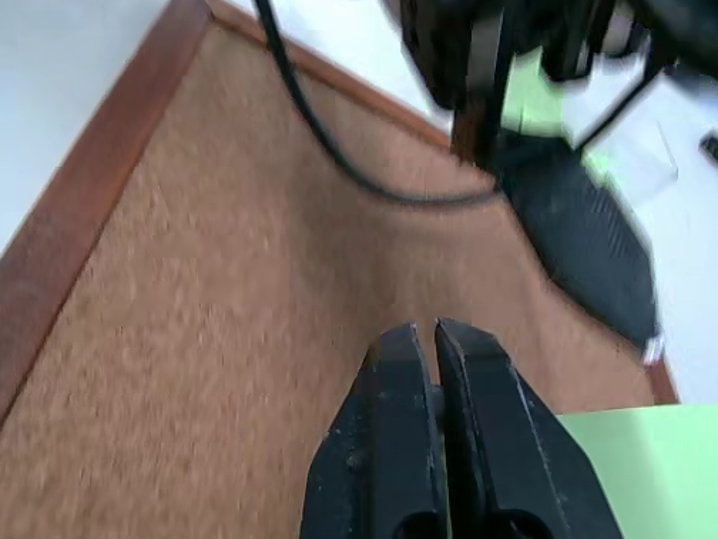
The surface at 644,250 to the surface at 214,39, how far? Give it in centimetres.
18.9 centimetres
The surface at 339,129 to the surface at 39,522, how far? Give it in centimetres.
18.4 centimetres
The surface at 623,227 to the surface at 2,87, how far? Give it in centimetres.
17.7 centimetres
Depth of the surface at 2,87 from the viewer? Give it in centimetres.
17.0 centimetres
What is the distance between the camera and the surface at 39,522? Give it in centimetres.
11.3 centimetres
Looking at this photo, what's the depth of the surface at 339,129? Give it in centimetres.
24.8 centimetres
